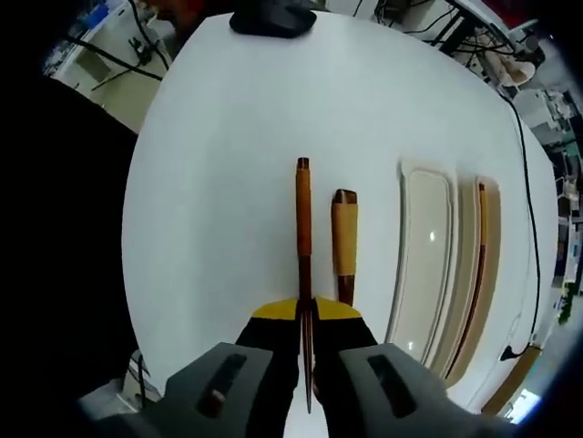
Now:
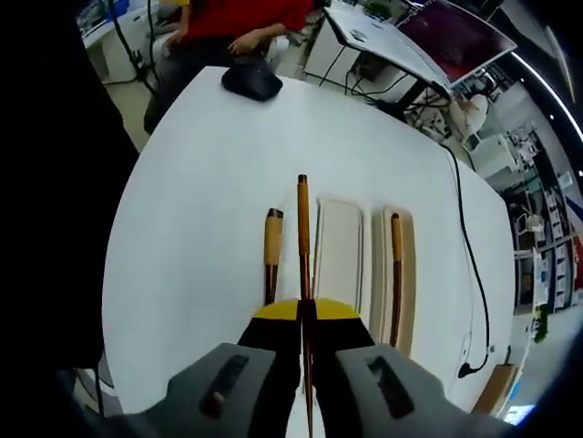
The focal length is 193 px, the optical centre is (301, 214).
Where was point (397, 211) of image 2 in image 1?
[483, 181]
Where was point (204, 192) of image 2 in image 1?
[233, 173]
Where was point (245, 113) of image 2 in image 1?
[274, 54]
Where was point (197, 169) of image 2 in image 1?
[217, 140]
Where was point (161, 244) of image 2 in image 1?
[186, 257]
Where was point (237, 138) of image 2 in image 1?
[269, 86]
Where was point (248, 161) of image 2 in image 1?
[292, 117]
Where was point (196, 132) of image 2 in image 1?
[208, 91]
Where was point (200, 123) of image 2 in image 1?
[212, 78]
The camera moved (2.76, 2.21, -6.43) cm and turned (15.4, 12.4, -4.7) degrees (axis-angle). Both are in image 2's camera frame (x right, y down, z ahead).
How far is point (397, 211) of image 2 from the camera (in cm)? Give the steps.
Same point in image 1: (483, 181)
Lens distortion: too large to triangulate
Depth by eye ~ 23.3 cm
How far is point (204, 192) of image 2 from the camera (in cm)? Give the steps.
Same point in image 1: (233, 173)
Lens distortion: too large to triangulate
Depth by eye ~ 18.1 cm
